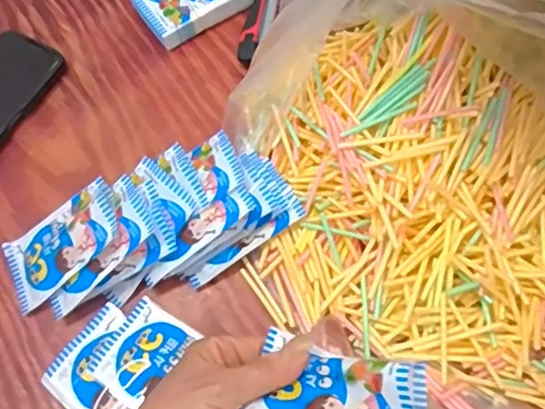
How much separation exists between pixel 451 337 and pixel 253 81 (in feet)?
0.775

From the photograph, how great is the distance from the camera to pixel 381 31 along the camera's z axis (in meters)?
0.458

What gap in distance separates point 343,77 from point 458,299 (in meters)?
0.195

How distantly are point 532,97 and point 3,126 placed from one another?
1.450ft

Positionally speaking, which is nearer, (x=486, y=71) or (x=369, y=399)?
(x=369, y=399)

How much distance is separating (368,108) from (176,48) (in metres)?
0.214

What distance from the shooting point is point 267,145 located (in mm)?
471

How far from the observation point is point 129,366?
15.74 inches

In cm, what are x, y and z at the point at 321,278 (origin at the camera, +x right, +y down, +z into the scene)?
(3.7, 5.6, 42.7)

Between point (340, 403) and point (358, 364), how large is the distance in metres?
0.025

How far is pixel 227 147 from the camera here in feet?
1.484

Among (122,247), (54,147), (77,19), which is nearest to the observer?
(122,247)

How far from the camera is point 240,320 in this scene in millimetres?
422

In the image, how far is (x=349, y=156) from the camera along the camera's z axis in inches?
16.69

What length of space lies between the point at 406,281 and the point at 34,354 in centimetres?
28.1

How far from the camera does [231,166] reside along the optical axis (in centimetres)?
44.0

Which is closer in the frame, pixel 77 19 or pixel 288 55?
pixel 288 55

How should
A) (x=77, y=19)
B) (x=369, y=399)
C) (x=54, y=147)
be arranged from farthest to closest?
(x=77, y=19) → (x=54, y=147) → (x=369, y=399)

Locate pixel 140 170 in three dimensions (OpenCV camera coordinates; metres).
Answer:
(-0.106, -0.027, 0.443)

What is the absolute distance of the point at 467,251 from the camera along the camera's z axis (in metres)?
0.415

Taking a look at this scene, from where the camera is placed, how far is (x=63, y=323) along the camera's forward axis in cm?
42.7

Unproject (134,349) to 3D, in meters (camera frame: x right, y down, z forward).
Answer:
(-0.099, 0.104, 0.403)
